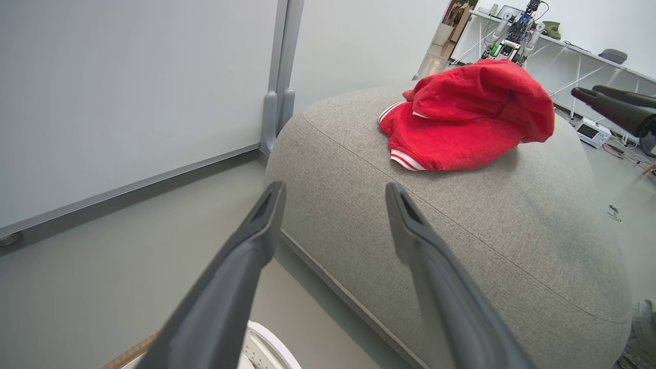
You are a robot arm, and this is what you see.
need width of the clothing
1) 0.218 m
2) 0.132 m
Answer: 2
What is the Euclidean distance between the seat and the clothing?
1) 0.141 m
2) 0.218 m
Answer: 1
